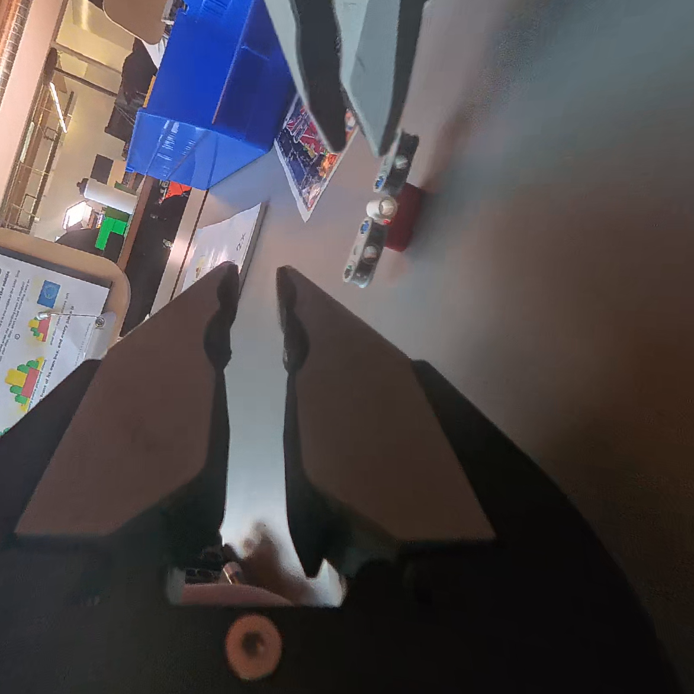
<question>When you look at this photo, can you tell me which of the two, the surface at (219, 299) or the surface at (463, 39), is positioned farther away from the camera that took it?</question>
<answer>the surface at (463, 39)</answer>
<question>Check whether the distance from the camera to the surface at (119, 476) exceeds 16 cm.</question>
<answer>no</answer>
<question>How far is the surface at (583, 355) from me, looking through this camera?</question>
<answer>approx. 10.7 cm</answer>
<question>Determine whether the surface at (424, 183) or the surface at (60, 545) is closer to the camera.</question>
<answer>the surface at (60, 545)</answer>
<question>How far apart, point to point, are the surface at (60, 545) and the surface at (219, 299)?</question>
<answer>approx. 6.3 cm</answer>
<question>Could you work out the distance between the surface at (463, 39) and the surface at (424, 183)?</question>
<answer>approx. 5.6 cm</answer>
